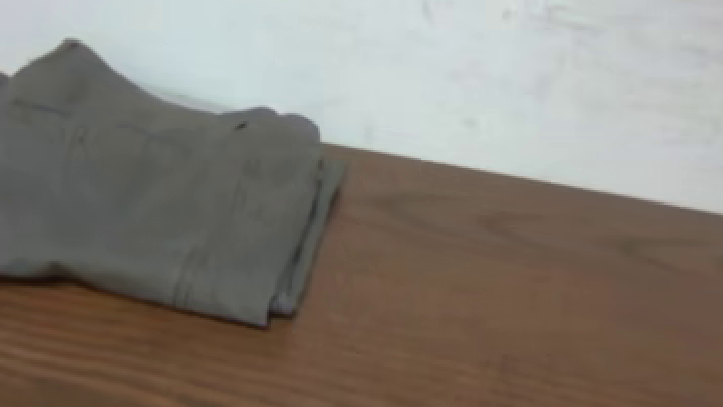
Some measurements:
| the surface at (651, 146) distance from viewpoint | 57.6cm |
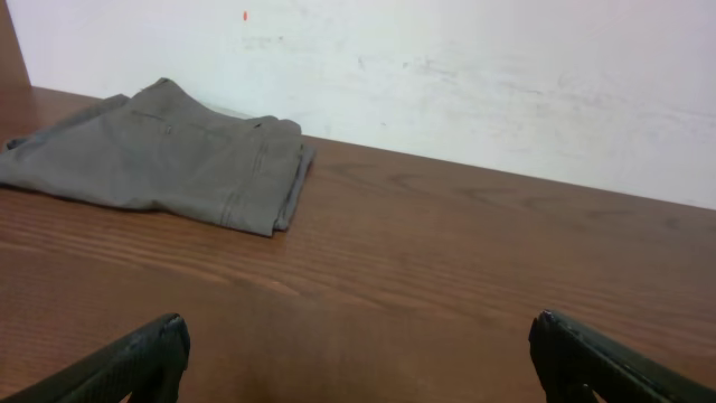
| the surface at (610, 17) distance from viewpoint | 49.0cm |
